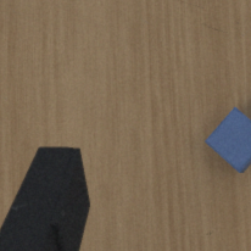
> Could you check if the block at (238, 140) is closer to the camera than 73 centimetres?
Yes.
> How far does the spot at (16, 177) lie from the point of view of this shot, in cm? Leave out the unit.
36.5
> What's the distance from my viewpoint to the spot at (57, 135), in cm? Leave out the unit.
36.0
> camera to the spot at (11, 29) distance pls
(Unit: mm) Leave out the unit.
377
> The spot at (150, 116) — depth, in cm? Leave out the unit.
34.3
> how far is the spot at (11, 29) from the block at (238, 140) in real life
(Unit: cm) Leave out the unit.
17.3
